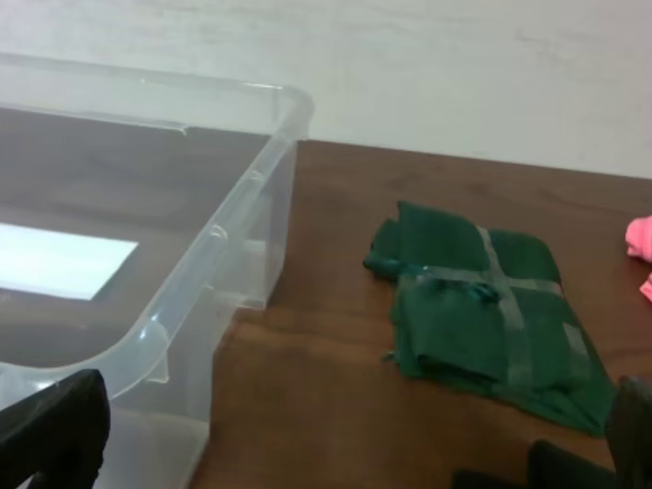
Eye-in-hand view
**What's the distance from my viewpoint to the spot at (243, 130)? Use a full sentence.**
The scene depth at the spot at (243, 130) is 402 millimeters.

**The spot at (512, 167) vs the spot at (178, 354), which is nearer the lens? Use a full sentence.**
Of the spot at (512, 167) and the spot at (178, 354), the shallower in depth is the spot at (178, 354).

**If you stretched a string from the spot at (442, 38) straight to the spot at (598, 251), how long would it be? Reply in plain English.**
Straight-line distance, the spot at (442, 38) to the spot at (598, 251): 274 millimeters.

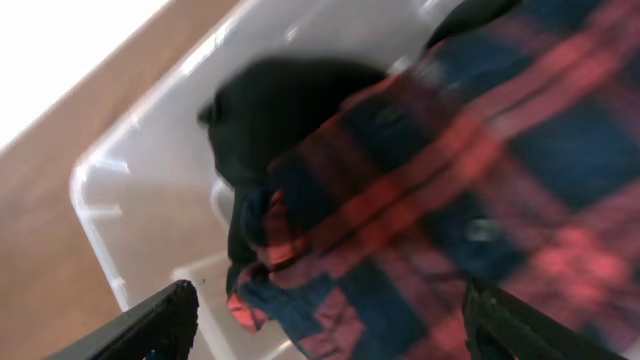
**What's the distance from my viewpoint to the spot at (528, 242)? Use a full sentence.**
The scene depth at the spot at (528, 242) is 160 millimeters.

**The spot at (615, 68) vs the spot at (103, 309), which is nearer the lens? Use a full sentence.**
Of the spot at (615, 68) and the spot at (103, 309), the shallower in depth is the spot at (615, 68).

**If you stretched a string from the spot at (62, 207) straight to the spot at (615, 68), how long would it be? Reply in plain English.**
Straight-line distance, the spot at (62, 207) to the spot at (615, 68): 555 millimeters.

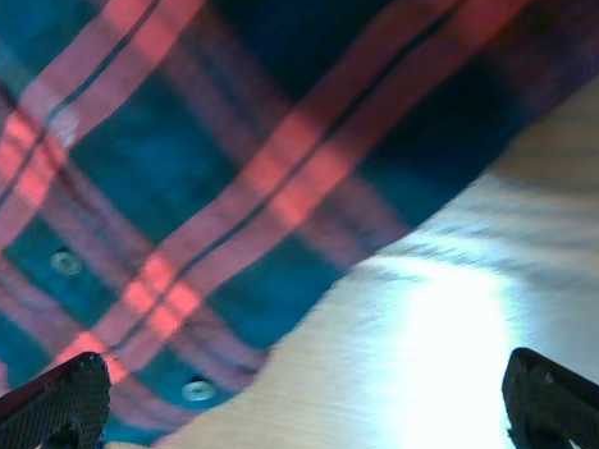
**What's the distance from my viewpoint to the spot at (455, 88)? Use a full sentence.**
The scene depth at the spot at (455, 88) is 125 millimeters.

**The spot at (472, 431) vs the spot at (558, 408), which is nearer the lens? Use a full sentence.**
Of the spot at (472, 431) and the spot at (558, 408), the shallower in depth is the spot at (558, 408).

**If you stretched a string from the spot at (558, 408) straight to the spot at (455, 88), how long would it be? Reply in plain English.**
Straight-line distance, the spot at (558, 408) to the spot at (455, 88): 90 millimeters.

